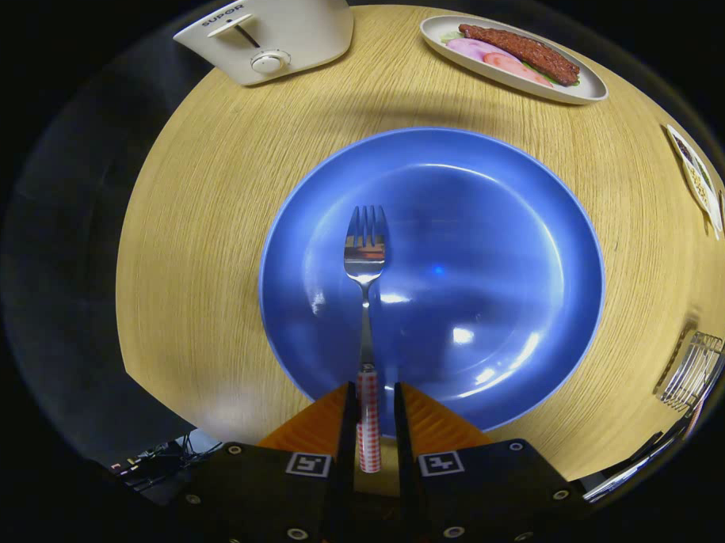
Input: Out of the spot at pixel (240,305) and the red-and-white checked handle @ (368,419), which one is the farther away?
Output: spot at pixel (240,305)
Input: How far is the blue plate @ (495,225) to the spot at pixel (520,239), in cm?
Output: 1.9
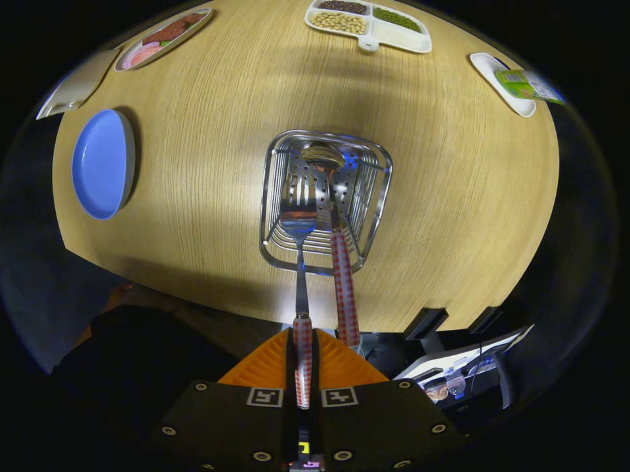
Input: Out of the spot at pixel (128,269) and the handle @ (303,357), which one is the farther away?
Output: spot at pixel (128,269)
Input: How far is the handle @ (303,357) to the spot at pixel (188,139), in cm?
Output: 27.5
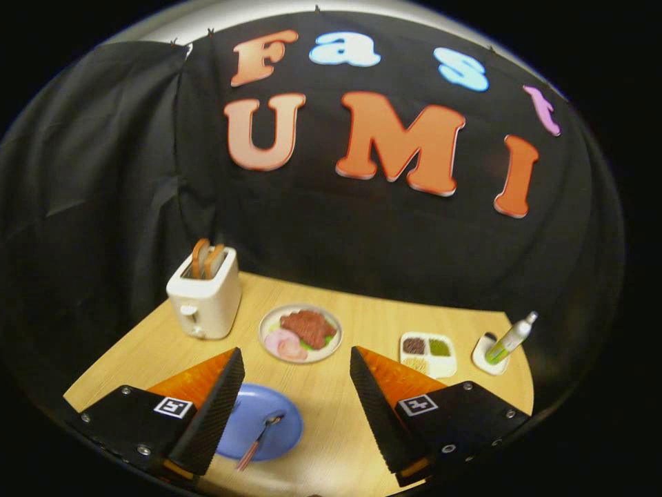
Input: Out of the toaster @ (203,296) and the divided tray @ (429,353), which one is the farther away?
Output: divided tray
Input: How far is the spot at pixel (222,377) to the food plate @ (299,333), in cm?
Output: 38.8
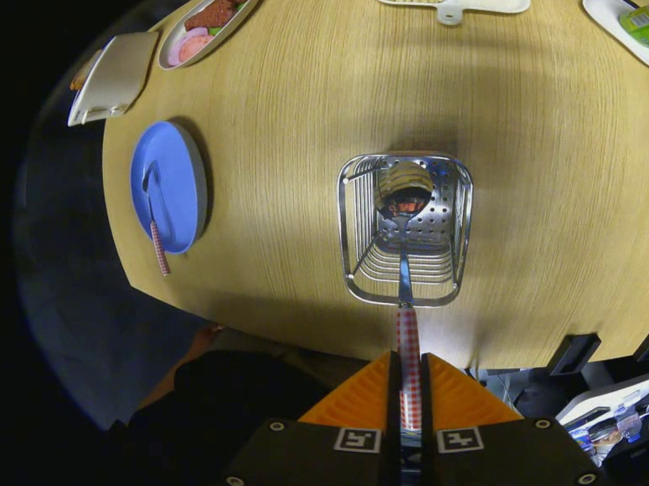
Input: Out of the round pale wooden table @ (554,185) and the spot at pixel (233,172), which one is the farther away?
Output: spot at pixel (233,172)
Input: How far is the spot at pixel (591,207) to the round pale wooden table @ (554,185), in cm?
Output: 4.7
